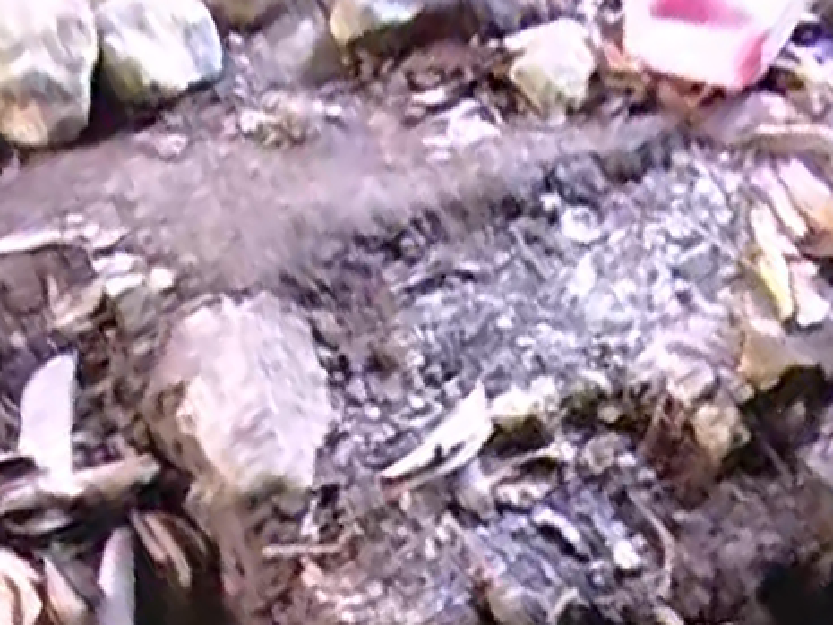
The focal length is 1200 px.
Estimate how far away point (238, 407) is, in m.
0.72
